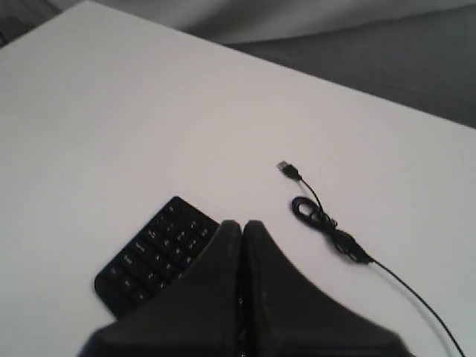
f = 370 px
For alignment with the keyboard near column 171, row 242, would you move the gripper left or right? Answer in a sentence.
To bring the tool in line with the keyboard near column 171, row 242, nudge it left.
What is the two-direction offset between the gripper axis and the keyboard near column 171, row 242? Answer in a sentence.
Aligning the claw with the keyboard near column 171, row 242 in gripper coordinates takes 0.077 metres left and 0.168 metres down.
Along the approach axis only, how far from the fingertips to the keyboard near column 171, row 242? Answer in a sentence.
Along the tool axis, the keyboard near column 171, row 242 sits beyond the tool tip by 0.278 metres.
